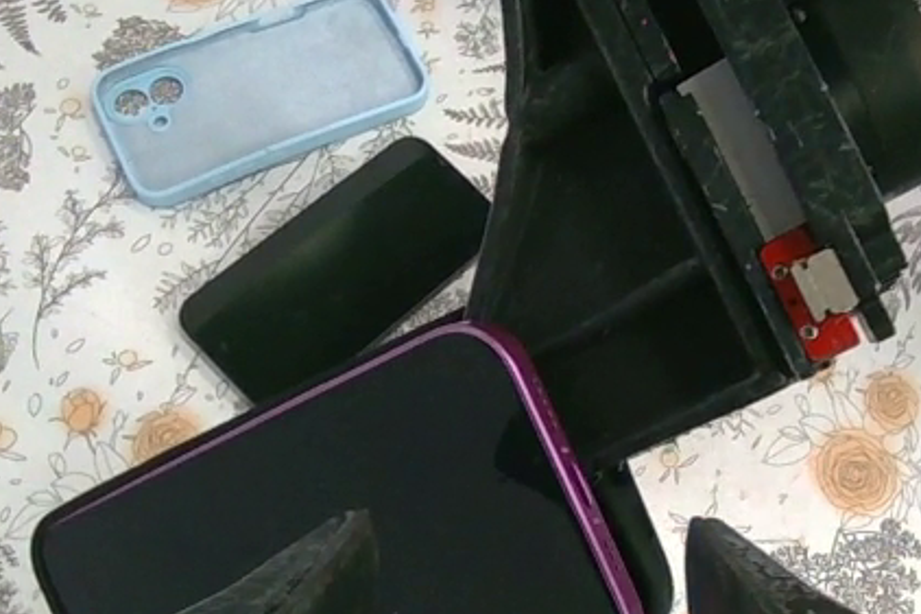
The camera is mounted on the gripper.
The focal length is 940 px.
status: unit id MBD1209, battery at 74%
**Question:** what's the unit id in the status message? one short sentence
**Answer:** the unit id is MBD1209.

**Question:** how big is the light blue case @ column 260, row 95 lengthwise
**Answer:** 15.5 centimetres

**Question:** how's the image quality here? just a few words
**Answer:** fairly bright, a little soft

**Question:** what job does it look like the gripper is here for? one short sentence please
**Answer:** it looks like it's handling a phone and its case on a table.

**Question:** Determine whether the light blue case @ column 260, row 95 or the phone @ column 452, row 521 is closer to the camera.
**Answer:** the phone

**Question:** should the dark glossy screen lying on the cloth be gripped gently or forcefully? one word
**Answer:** gently

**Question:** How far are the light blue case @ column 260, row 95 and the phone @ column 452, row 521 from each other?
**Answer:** 35.5 centimetres

